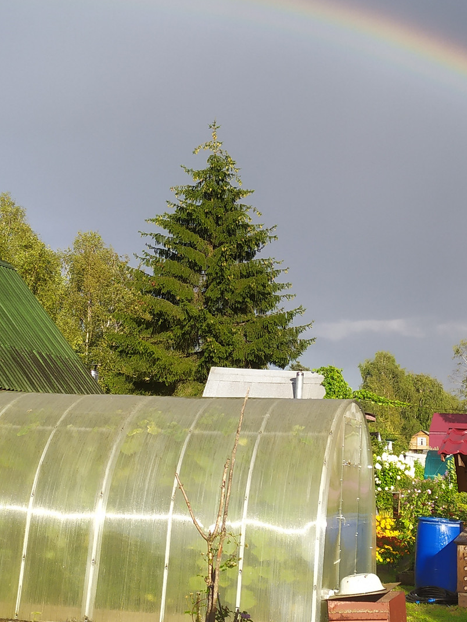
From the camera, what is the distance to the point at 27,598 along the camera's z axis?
11.7m

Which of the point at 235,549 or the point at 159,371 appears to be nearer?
the point at 235,549

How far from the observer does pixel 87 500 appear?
11.9 m

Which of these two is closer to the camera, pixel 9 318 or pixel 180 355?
pixel 9 318

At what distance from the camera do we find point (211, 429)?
1239cm

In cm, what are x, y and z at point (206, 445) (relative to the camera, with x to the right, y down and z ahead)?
(-34, 172, 1214)

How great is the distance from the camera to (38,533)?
1188 centimetres

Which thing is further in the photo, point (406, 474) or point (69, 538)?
point (406, 474)

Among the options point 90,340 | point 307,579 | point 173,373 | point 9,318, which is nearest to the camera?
point 307,579

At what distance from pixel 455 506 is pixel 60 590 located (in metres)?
10.7

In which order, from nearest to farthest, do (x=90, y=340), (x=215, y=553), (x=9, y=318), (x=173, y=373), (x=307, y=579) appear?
(x=215, y=553) → (x=307, y=579) → (x=9, y=318) → (x=173, y=373) → (x=90, y=340)

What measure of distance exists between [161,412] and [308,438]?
214cm

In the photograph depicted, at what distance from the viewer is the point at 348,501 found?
12906mm

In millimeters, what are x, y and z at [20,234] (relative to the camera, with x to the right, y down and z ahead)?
(-9782, -3511, 43339)

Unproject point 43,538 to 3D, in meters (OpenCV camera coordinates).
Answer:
(-2.34, 2.80, 11.85)

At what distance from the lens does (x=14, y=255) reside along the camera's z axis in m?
40.8

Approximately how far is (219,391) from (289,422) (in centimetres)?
826

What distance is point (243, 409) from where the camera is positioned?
5.21m

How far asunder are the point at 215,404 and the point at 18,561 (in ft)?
10.7

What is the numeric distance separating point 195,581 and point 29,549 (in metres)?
2.11

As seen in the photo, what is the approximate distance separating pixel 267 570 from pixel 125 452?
2.42 metres

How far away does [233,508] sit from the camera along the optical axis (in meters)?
11.4

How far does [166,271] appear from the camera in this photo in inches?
1433
